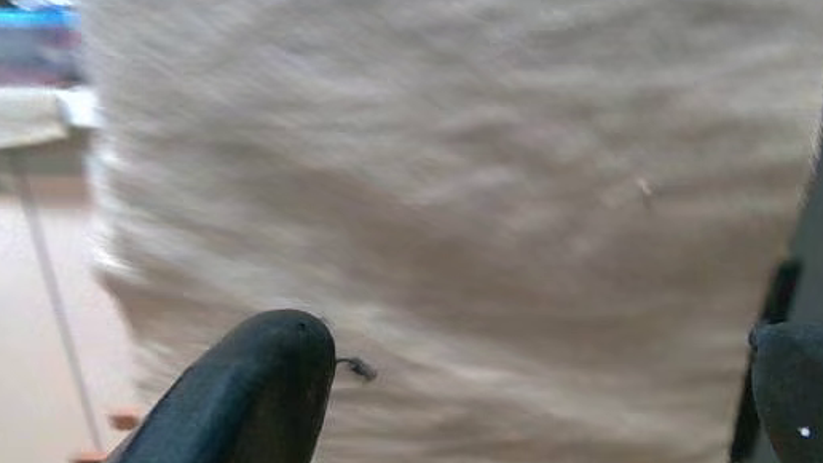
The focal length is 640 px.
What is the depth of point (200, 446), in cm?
6.2
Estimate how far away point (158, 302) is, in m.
0.33
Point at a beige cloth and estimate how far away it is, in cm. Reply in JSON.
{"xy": [501, 134], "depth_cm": 27.7}
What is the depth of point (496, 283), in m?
0.30
